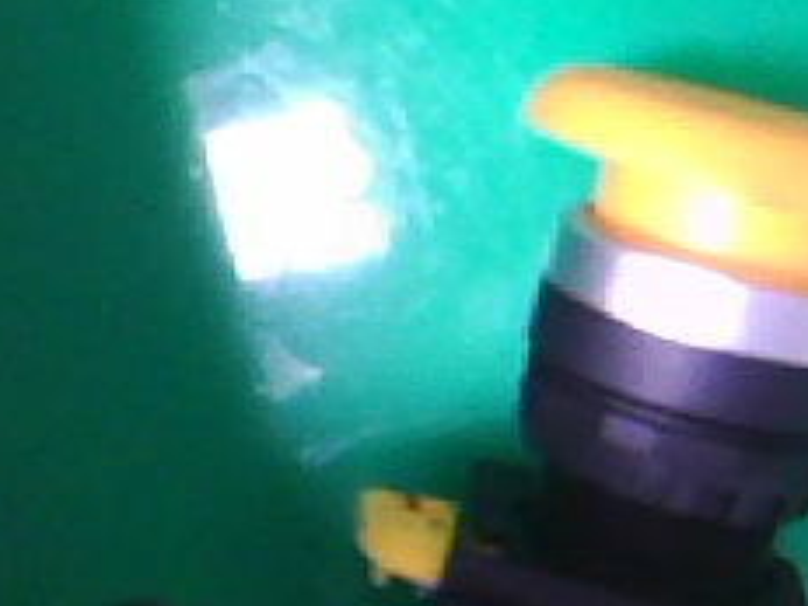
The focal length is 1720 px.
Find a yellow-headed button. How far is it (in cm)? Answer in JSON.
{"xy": [778, 194], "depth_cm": 12.5}
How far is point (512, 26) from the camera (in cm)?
15.0
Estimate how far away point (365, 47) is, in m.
0.150
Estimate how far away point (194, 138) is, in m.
0.150
